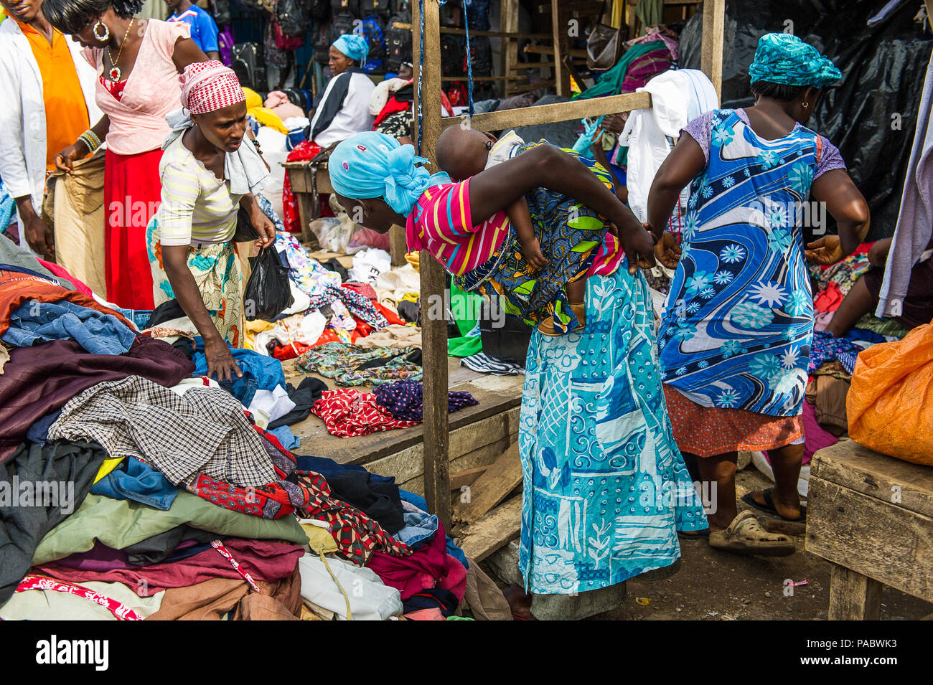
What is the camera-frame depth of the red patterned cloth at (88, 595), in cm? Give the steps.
Opposite edges: (19, 583), (141, 615)
Actual span parallel to the image plane ≈ 33.5 cm
Span in the image = √((141 − 19)² + (615 − 583)²) = 126 px
Focal length ≈ 730 px
Distance = focal length × actual span ÷ span in the image = 730 × 33.5 ÷ 126 = 194.1 cm
